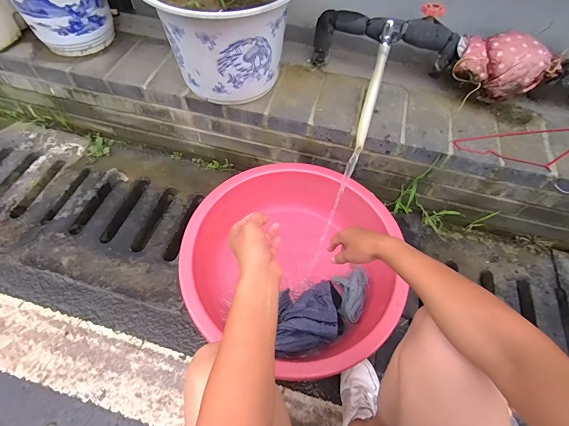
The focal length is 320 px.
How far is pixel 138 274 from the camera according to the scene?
0.870 meters

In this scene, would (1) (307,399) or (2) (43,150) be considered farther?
(2) (43,150)

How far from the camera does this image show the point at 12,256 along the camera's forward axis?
2.882ft

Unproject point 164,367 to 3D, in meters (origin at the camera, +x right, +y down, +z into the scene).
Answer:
(-0.280, 0.361, 0.749)

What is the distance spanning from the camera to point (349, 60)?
0.972 meters

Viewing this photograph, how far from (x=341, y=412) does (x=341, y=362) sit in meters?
0.144

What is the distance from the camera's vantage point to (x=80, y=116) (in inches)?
41.87

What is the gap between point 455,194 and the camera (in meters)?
0.912

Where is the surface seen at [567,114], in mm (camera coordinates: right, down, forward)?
(772, -270, 876)

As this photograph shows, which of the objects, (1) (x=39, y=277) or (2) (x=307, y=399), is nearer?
(2) (x=307, y=399)

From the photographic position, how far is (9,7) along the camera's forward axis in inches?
36.00

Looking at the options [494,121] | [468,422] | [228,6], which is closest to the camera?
[468,422]

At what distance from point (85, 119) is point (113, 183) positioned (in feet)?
0.835

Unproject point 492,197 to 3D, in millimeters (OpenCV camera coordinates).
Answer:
(572, -43, 885)

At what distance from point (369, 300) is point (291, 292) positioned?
0.196m

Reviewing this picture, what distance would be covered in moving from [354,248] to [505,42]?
2.164ft

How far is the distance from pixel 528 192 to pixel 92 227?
1205 mm

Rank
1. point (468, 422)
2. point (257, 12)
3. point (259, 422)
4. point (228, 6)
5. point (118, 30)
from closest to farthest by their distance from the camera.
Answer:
point (259, 422), point (468, 422), point (257, 12), point (228, 6), point (118, 30)

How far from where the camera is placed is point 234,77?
0.773 meters

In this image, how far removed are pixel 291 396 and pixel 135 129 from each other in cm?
91.5

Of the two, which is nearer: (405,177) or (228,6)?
(228,6)

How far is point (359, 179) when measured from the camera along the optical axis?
0.953 meters

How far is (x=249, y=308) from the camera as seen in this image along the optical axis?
14.32 inches
